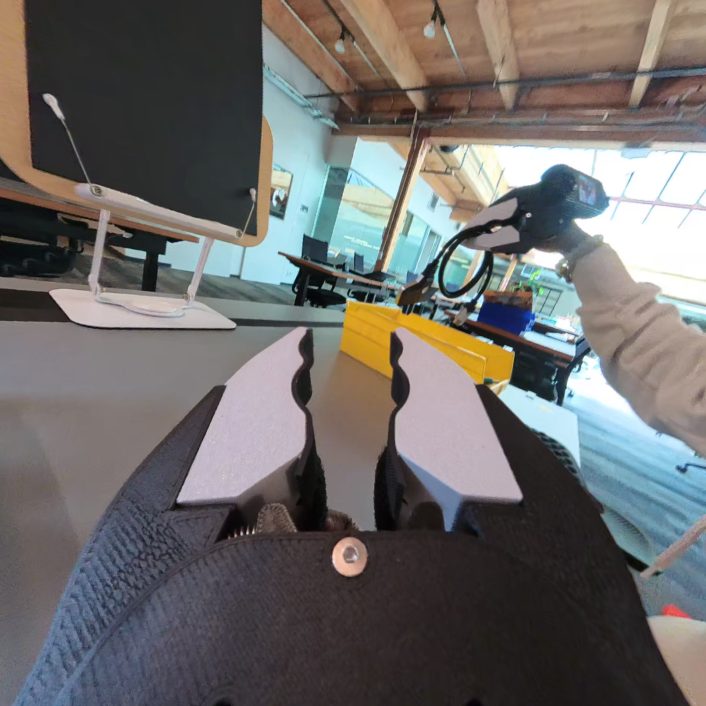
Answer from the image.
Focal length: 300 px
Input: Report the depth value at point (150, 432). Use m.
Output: 0.237 m
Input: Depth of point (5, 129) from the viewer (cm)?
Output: 30.0 cm
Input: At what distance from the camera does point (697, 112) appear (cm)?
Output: 284.2 cm
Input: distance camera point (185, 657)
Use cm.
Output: 4.0 cm
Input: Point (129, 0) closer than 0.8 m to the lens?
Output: Yes
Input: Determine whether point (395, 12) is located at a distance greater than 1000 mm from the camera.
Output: Yes
